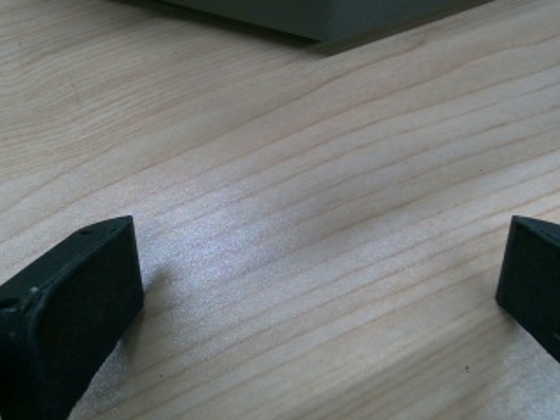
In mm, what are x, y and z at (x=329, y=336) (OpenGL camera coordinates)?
(16, -40, -120)

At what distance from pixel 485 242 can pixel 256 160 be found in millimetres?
89

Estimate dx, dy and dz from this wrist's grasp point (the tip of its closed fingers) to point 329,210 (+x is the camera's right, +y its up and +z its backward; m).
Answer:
(0.008, 0.007, -0.026)

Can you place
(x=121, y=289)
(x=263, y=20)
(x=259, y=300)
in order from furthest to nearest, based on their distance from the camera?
(x=263, y=20) > (x=259, y=300) > (x=121, y=289)

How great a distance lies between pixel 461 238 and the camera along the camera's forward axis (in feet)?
0.439

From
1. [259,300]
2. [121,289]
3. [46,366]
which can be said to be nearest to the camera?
[46,366]

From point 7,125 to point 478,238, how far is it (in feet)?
0.628

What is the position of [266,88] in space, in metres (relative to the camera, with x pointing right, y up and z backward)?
(-0.006, 0.053, -0.166)

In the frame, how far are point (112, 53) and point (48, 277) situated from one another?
145 mm

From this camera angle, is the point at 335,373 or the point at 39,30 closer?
the point at 335,373

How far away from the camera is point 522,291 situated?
0.093 metres

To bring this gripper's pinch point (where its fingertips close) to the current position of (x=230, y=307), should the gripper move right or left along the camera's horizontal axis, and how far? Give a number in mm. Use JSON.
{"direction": "left", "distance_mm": 26}

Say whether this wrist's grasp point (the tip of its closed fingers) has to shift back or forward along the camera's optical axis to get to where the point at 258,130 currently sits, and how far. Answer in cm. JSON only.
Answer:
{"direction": "forward", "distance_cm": 4.3}

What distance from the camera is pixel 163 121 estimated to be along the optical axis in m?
0.158

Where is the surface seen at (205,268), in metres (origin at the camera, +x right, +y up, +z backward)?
(-0.025, -0.020, -0.130)

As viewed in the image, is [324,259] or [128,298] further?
[324,259]

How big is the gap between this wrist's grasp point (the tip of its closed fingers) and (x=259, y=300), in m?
0.030

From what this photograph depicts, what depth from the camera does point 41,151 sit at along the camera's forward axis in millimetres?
152

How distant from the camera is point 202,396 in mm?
113

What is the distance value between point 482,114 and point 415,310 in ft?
0.297

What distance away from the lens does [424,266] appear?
0.130m

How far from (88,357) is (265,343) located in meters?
0.058

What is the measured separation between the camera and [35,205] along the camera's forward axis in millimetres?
141

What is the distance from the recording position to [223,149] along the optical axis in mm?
152

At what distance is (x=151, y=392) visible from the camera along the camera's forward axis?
11.4cm

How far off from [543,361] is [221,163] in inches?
5.00

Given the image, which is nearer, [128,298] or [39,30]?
[128,298]
